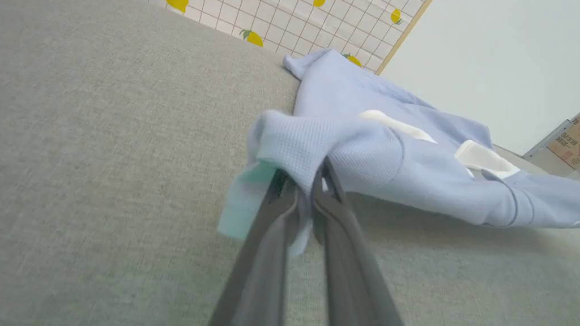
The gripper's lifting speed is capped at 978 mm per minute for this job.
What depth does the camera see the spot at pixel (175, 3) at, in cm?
Approx. 74.1 cm
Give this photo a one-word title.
Laundry
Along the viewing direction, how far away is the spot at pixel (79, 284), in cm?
Approx. 12.6 cm
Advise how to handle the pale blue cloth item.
Lift gently, avoid snagging
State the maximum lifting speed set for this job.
The maximum lifting speed is 978 mm per minute.
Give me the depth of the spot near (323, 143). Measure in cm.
Approx. 9.0 cm
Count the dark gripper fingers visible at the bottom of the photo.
Two
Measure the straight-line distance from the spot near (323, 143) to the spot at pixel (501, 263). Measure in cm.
Approx. 27.2 cm
